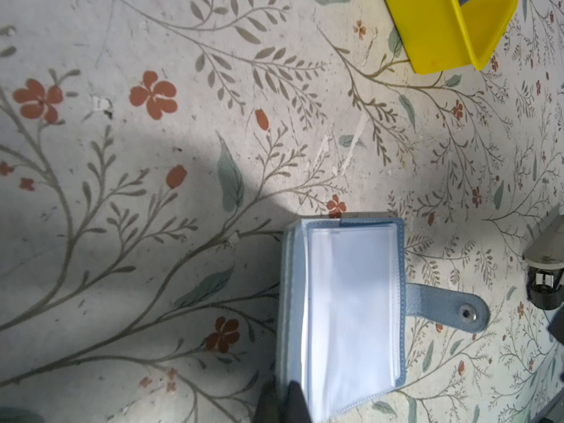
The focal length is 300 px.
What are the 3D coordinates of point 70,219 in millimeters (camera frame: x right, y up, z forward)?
(-71, -3, 100)

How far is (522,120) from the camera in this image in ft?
1.12

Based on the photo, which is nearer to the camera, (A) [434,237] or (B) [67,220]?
(B) [67,220]

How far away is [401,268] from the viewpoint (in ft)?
0.60

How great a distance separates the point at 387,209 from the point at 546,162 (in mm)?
335

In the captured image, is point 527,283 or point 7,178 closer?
point 7,178

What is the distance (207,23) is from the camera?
0.426ft

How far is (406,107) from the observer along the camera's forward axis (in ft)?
0.70

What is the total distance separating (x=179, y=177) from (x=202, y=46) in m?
0.05

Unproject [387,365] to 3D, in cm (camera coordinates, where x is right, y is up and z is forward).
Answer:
(6.3, -8.8, 17.9)

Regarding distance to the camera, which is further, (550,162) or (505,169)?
(550,162)

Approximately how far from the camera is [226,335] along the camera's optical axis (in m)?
0.13

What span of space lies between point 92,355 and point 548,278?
429 millimetres

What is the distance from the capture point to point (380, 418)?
193 mm

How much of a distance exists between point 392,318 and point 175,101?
0.16 metres

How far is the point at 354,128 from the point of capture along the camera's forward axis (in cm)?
18.2

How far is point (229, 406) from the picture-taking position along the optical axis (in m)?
0.13

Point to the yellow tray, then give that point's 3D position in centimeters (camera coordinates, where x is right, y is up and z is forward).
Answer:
(446, 18), at (9.3, 10.2, 17.9)
